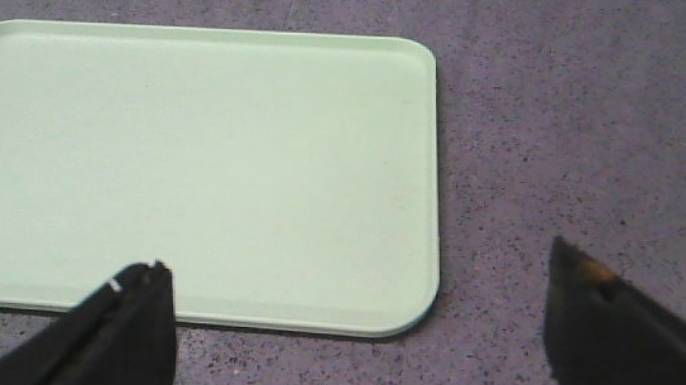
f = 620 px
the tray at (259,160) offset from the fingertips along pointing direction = 26.9 centimetres
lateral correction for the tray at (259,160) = left
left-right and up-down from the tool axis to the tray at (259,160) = left 5.9 centimetres, down 8.6 centimetres
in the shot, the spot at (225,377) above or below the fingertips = below
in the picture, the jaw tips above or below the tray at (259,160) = below
